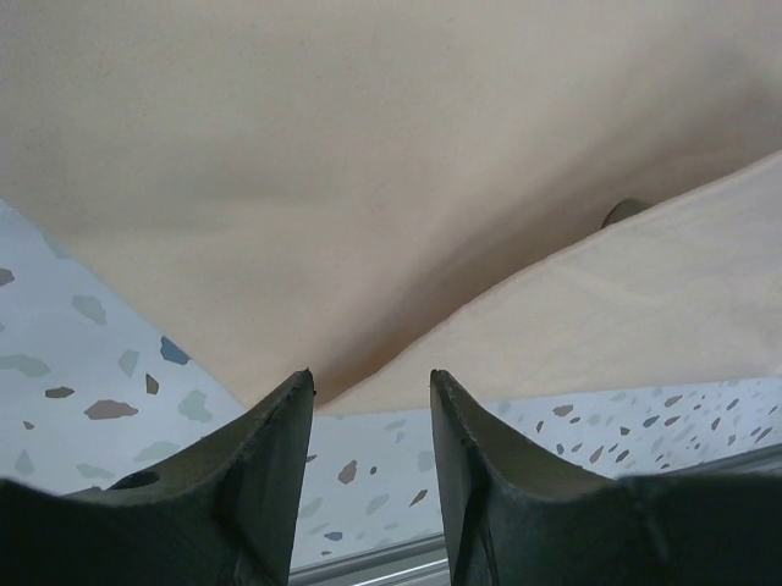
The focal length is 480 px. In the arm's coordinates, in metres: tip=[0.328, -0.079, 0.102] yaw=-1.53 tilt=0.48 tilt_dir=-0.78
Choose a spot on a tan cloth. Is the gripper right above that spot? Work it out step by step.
Tan cloth: pixel (297, 177)
Going straight down, the gripper lands at: (309, 258)
Offset right in the picture ≈ -0.002 m
Offset up in the picture ≈ 0.039 m
Picture right, in the arm's axes = (cos(yaw), sin(yaw)) = (cos(-1.53), sin(-1.53)) = (0.041, -0.999)
Picture up, in the arm's axes = (-sin(yaw), cos(yaw)) = (0.999, 0.041)
Move = offset right * picture right + offset up * picture up = -0.002 * (0.041, -0.999) + 0.039 * (0.999, 0.041) = (0.039, 0.004) m
Target = tip + move = (0.328, -0.079) + (0.039, 0.004) = (0.367, -0.075) m
Length of the move = sqrt(0.039^2 + 0.004^2) = 0.039 m
Lined up (within 0.02 m)? 0.039 >= 0.02, so no
